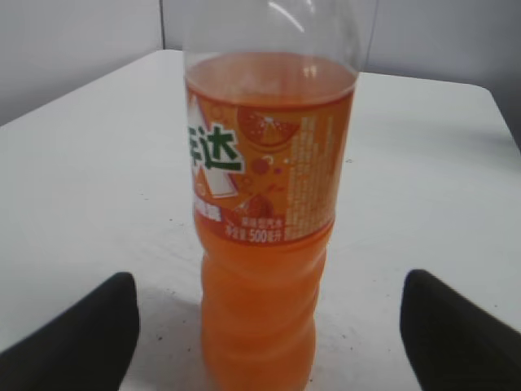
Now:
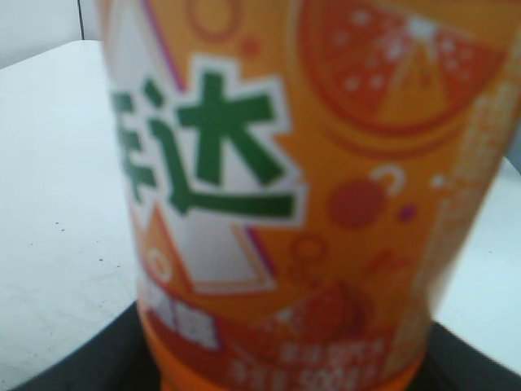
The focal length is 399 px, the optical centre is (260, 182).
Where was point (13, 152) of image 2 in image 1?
[114, 144]
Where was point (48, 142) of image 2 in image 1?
[138, 137]
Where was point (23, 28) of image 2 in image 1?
[116, 43]
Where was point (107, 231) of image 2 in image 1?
[178, 201]
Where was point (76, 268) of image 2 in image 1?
[158, 223]
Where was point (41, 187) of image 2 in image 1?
[134, 169]
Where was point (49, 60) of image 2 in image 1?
[136, 69]
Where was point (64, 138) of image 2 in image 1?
[149, 134]
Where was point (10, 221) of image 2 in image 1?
[116, 191]
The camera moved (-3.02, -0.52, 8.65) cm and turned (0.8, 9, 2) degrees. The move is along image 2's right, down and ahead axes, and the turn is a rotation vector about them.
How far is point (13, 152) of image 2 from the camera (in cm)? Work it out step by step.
Same point in image 1: (114, 144)
Lens distortion: small
Without the rotation = (114, 144) rotated by (-0.8, -9, -2) degrees = (37, 154)
Shift in x = 37 - 13 = 24 px
Pixels from centre = 37 - 260 = -223 px
Depth = (focal length × move right - pixels from centre × move ahead) / shift = (399 × (-3.02) - (-223) × 8.65) / 24 = (-1204.98 - (-1928.95)) / 24 = 723.97 / 24 = 30.2 cm
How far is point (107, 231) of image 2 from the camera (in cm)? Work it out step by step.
Same point in image 1: (178, 201)
Lens distortion: small
Without the rotation = (178, 201) rotated by (-0.8, -9, -2) degrees = (111, 212)
Shift in y = 212 - 231 = -19 px
Pixels from centre = 212 - 182 = 30 px
Depth = (focal length × move down - pixels from centre × move ahead) / shift = (399 × (-0.52) - 30 × 8.65) / (-19) = (-207.48 - 259.5) / (-19) = -466.98 / (-19) = 24.6 cm
